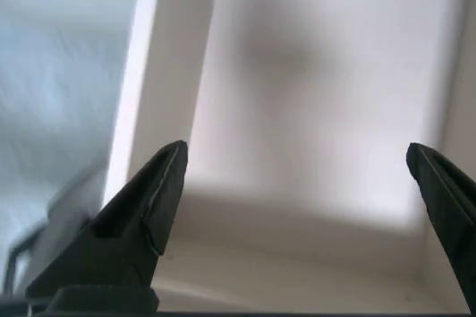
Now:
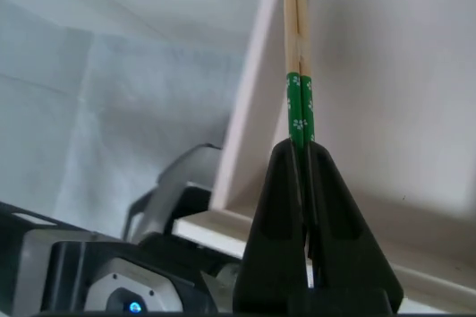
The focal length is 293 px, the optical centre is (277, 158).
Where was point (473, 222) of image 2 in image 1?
[417, 233]
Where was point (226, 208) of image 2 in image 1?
hidden
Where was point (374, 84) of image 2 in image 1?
[300, 85]
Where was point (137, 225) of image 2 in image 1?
[23, 271]
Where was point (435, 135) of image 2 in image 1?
[371, 141]
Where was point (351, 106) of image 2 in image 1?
[276, 111]
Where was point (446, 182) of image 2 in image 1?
[386, 192]
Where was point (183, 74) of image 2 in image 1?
[78, 76]
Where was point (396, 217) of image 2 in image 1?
[337, 236]
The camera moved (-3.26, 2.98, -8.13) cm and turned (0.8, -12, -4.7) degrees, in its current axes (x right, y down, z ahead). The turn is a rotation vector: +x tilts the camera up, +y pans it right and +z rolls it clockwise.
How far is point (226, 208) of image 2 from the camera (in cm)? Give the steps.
Same point in image 1: hidden, so can't triangulate
Depth by eye ≈ 36.4 cm
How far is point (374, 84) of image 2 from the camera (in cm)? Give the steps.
Same point in image 1: (300, 85)
Lens distortion: small
With the camera's turn undone = (300, 85) rotated by (-0.8, 12, 4.7) degrees = (370, 91)
Shift in y = 91 - 84 = 7 px, too small to triangulate
Depth by eye ≈ 45.0 cm
